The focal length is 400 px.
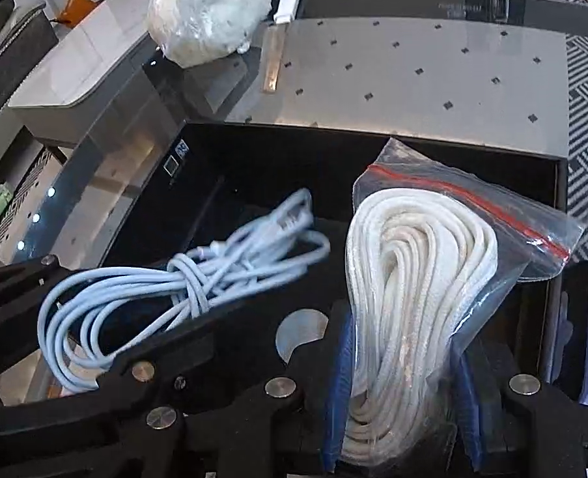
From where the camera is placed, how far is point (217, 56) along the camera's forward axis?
0.36m

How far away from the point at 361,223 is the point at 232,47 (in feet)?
0.99

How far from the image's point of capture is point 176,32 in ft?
1.05

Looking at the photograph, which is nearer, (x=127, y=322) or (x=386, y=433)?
(x=386, y=433)

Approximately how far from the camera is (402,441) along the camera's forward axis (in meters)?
0.10

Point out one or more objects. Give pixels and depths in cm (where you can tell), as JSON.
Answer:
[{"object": "black box", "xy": [225, 167], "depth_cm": 20.5}, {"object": "glass table", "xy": [447, 75]}, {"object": "small white stick", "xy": [287, 0], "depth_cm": 37.5}]

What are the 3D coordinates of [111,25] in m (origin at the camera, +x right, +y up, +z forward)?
(-0.513, 0.522, 0.859)

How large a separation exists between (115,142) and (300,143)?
26.5 cm

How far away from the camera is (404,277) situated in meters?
0.11

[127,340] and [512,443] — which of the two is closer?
[512,443]

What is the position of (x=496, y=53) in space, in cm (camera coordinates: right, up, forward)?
(15.2, 14.7, 25.9)

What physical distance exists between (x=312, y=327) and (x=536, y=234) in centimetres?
11.0

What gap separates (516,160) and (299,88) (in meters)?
0.21

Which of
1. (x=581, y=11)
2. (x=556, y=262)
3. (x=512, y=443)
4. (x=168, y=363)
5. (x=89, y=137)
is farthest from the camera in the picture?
(x=89, y=137)

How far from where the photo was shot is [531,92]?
0.23 meters

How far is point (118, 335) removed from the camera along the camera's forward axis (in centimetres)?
13.9

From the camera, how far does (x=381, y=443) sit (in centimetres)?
10.2

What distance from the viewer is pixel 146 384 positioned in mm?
101
